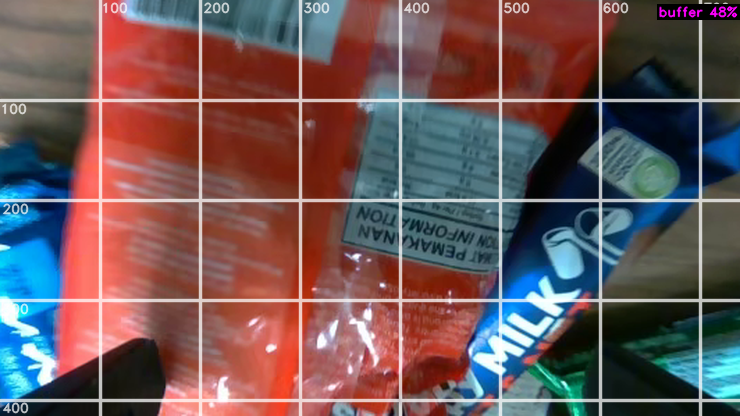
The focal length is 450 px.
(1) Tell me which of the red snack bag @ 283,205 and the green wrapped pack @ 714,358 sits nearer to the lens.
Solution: The red snack bag
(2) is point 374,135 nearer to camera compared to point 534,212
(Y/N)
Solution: Y
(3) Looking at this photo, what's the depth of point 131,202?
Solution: 94 millimetres
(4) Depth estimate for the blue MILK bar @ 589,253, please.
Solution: 105 millimetres
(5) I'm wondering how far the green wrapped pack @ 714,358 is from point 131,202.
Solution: 142 millimetres
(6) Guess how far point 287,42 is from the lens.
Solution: 86 millimetres
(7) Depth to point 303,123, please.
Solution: 87 millimetres
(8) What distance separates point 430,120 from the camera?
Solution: 87 millimetres
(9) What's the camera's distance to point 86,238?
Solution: 99 millimetres
